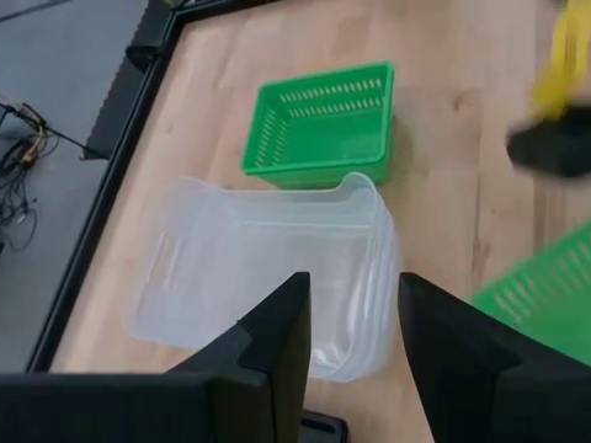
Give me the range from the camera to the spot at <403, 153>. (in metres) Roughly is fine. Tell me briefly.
0.41 metres or so.
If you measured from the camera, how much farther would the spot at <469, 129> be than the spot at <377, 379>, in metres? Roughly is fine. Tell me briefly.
The spot at <469, 129> is farther by 0.05 metres.
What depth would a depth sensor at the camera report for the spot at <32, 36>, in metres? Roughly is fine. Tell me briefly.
Its depth is about 3.10 metres.
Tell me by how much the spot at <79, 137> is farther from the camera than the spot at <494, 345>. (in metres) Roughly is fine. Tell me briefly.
2.19 metres behind.
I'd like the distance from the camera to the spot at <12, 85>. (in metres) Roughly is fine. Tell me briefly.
Around 2.89 metres.
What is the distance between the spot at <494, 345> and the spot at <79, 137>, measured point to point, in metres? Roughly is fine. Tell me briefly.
Roughly 2.55 metres in a straight line.
